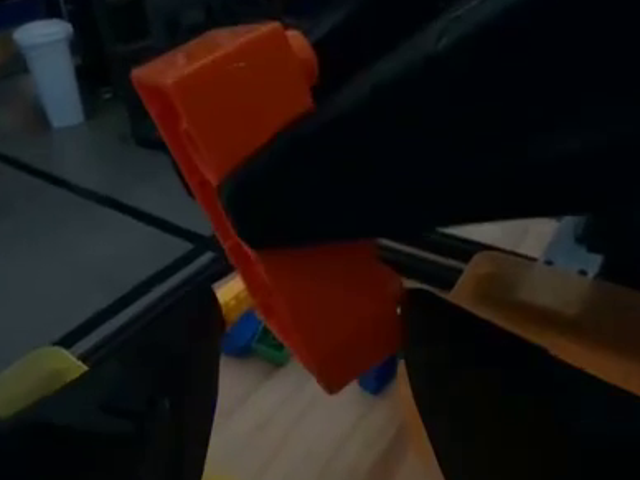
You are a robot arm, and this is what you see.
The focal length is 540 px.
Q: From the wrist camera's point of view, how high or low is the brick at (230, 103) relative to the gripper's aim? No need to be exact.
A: Around 4 cm up, I think.
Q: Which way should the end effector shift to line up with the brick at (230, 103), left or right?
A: Looks like left.
